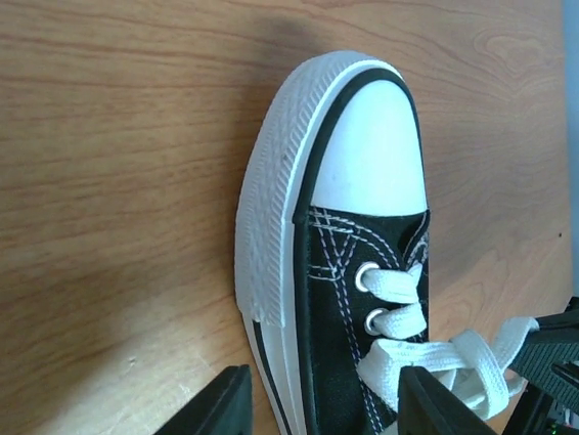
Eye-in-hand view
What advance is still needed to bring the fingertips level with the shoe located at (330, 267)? About 2.9 cm, forward only.
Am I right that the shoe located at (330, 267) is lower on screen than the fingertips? No.
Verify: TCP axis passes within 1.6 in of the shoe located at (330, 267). Yes
